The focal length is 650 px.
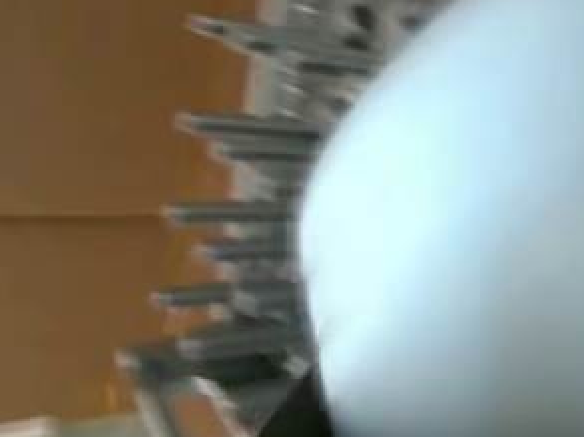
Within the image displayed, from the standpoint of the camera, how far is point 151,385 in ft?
1.304

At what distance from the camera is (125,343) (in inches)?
26.09

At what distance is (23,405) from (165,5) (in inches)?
14.97

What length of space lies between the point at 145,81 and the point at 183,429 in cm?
30.5

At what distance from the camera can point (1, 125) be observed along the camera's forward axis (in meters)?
0.539

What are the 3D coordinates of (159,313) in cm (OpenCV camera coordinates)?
(-12.5, 9.1, 66.6)

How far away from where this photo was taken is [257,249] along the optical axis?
410 mm

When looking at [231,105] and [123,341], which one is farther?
[123,341]

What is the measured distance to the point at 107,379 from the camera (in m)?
0.669

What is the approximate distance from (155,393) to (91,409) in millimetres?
318

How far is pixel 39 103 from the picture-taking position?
54.5 centimetres

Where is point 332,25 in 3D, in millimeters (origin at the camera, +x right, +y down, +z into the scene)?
(24, -115, 379)

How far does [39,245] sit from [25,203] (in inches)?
1.58

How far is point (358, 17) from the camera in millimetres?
356

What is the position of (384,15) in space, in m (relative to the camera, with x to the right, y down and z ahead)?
(0.049, -0.107, 0.334)

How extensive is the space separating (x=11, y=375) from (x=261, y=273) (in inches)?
12.71

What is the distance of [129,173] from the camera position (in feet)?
1.971

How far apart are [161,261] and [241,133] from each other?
29.1cm

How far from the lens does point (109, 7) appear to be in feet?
1.770
